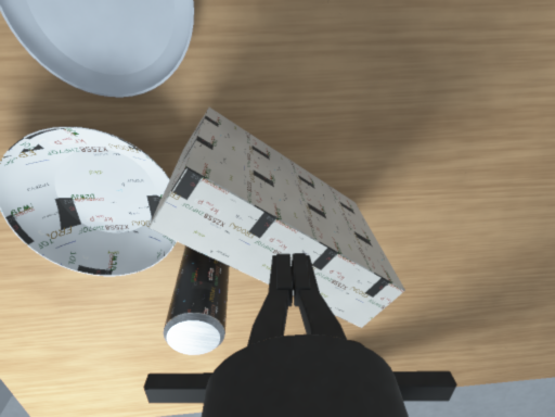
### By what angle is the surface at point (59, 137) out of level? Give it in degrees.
49

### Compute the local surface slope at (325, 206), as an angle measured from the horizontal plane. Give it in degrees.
90

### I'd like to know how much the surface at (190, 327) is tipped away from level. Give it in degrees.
0

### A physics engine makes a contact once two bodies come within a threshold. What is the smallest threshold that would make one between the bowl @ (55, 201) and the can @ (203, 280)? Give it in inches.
0.6

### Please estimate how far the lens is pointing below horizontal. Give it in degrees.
59

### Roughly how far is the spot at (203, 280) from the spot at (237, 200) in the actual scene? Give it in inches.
5.2

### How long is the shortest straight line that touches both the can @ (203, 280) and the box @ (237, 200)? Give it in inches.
2.5

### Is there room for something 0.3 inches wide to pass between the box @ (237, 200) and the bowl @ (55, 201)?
Yes

